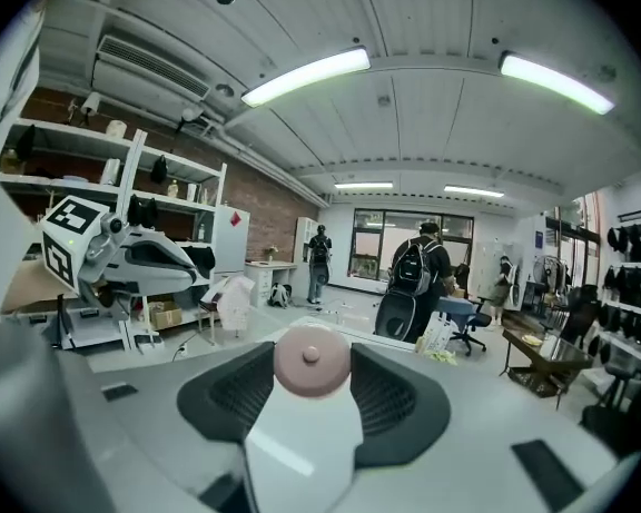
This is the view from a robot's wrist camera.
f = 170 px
[INFO] sensor-to-spot at pixel column 345, row 306 distance: 3.44 meters
[INFO] extra depth of the spot at pixel column 423, row 173 over the spot at pixel column 159, row 280: 2.53 meters
[INFO] camera-to-spot at pixel column 164, row 332 distance: 1.38 meters
[INFO] camera range to the spot at pixel column 434, row 213: 4.04 meters
[INFO] the spot at pixel column 293, row 318 z distance from camera: 2.52 meters
[INFO] the spot at pixel column 454, row 158 depth from viewpoint: 2.19 meters
[INFO] distance the spot at pixel column 434, row 213 to the spot at pixel column 454, row 158: 2.08 meters
